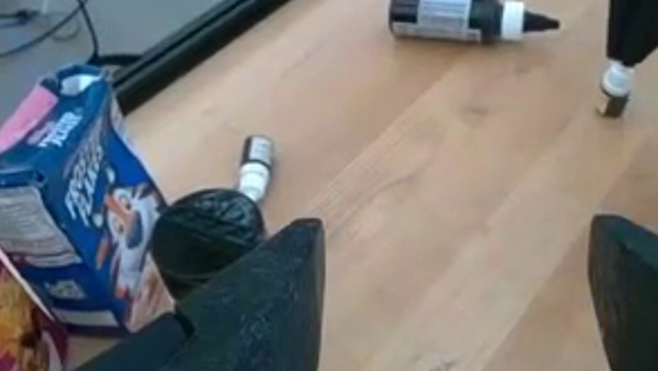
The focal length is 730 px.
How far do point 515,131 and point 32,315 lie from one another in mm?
285

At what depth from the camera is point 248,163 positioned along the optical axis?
43.6 centimetres

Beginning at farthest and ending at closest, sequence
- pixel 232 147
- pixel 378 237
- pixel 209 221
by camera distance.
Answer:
pixel 232 147 → pixel 378 237 → pixel 209 221

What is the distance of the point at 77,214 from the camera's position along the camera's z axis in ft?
1.070

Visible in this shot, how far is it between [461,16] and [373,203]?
159mm

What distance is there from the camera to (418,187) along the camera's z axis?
0.428 meters

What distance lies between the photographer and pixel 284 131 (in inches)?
18.74

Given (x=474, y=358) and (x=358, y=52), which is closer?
(x=474, y=358)

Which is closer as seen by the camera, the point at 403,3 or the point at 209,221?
the point at 209,221

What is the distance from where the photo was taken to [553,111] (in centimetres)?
45.5

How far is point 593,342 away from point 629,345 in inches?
10.84

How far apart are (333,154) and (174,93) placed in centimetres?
13.5

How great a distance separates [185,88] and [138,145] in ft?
0.190

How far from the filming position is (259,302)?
79 mm

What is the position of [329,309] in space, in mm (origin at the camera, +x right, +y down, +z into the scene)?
(1, 62, 381)

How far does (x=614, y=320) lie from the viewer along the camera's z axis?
9.6 centimetres

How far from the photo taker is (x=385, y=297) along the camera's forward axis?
380 mm

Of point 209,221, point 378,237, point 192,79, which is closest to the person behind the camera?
point 209,221

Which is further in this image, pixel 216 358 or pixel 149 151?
pixel 149 151

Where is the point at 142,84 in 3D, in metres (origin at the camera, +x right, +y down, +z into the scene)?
(-0.129, -0.071, 0.511)

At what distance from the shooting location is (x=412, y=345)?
360 mm

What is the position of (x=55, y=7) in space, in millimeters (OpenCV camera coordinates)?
(-842, -550, 2262)
